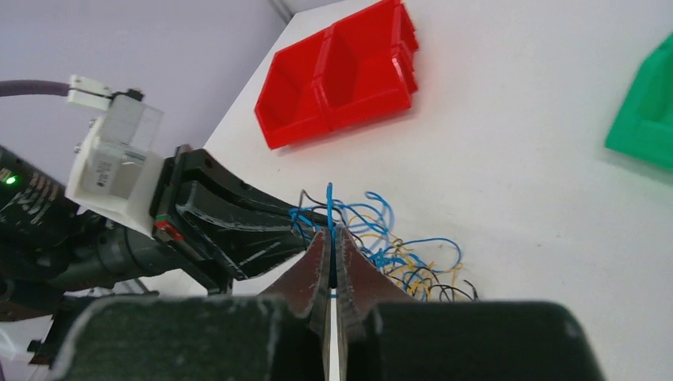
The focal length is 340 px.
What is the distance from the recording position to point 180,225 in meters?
0.208

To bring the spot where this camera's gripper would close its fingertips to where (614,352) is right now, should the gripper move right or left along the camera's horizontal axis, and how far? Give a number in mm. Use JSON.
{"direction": "right", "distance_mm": 192}

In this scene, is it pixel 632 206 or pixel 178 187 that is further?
pixel 632 206

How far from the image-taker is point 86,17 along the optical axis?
62.6cm

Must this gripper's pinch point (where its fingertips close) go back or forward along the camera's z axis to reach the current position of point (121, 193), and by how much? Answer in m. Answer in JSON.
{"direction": "forward", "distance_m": 0.036}

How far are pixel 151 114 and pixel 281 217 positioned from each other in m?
0.109

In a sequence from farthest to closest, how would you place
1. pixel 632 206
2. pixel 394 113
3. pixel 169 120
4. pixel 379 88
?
pixel 169 120 > pixel 379 88 > pixel 394 113 > pixel 632 206

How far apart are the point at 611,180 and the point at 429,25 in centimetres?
37.0

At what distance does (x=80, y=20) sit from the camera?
2.036 ft

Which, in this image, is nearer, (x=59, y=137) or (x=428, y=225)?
(x=428, y=225)

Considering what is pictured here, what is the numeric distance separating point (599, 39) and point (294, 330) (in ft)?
1.546

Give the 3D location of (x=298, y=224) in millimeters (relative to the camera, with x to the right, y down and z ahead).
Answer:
(-29, 23, 258)

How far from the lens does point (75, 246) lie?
0.781 feet

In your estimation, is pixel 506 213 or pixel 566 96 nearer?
pixel 506 213

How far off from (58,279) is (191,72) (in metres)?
0.644

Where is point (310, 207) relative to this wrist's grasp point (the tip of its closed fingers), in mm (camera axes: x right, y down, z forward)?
(-34, 1, 315)

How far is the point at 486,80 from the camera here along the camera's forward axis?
42.0cm

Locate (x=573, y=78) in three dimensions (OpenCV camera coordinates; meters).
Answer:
(0.250, -0.122, 0.359)

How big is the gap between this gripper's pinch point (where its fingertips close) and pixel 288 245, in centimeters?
12.2

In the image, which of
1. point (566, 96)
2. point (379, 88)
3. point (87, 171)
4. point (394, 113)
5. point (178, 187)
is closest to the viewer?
point (87, 171)

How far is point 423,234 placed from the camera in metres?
0.358

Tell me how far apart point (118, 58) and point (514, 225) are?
0.756 metres

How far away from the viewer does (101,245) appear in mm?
235

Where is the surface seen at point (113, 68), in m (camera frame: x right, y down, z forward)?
(-0.440, -0.246, 0.668)

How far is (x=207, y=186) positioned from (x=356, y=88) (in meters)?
0.376

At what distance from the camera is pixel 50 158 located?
0.613 metres

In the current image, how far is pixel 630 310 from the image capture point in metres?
0.240
